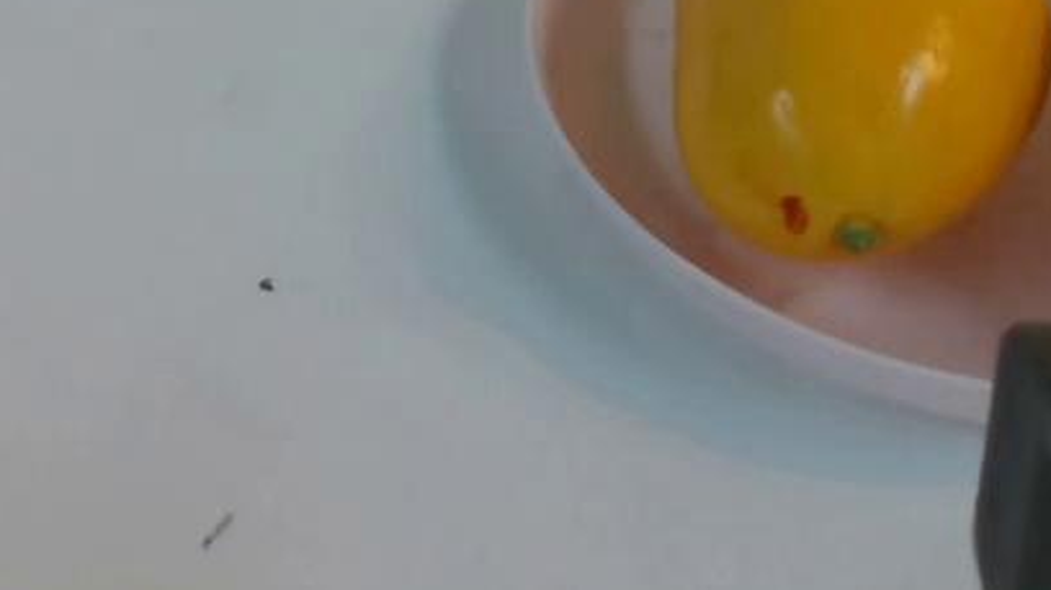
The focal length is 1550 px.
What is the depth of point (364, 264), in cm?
29.0
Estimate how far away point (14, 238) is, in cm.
30.0
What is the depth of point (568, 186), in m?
0.303
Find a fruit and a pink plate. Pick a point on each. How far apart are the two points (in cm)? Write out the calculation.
Fruit: at (861, 6), depth ~ 24.5 cm
Pink plate: at (905, 328), depth ~ 27.0 cm
Gap across the image ~ 5.6 cm
Depth gap = 27.0 - 24.5 = 2.5 cm
Distance = sqrt(gap across the image**2 + depth gap**2) = sqrt(5.6**2 + 2.5**2) = 6.1 cm
